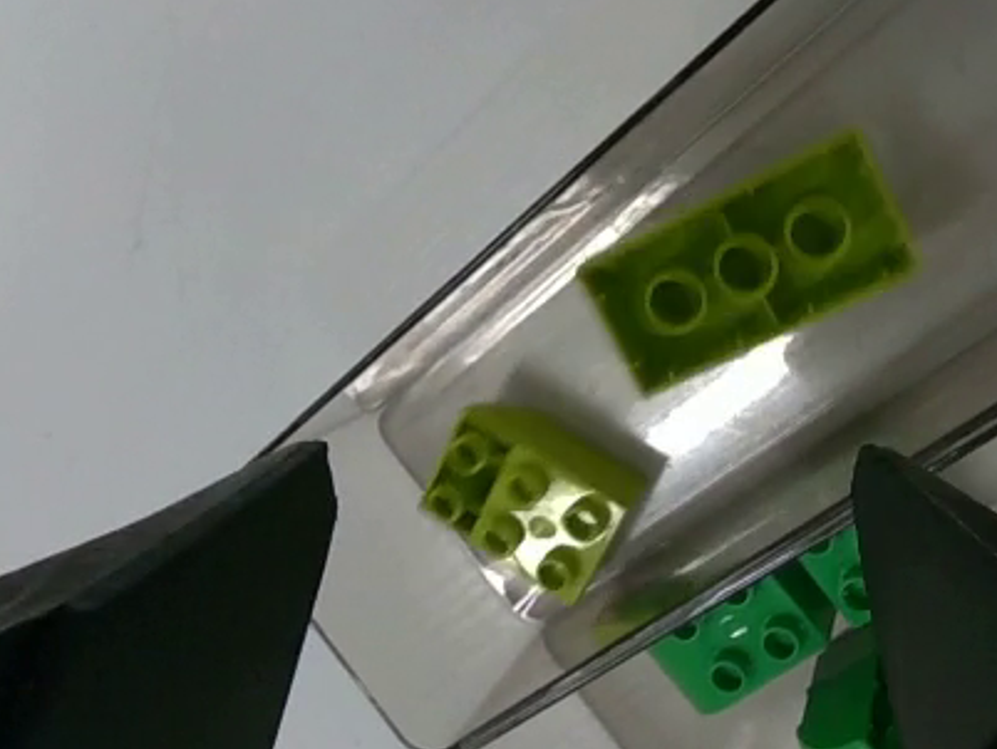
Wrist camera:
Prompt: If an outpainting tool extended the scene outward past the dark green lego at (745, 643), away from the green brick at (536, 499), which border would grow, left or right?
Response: right

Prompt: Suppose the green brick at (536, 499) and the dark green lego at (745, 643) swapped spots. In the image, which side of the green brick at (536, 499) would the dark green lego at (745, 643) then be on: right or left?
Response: left

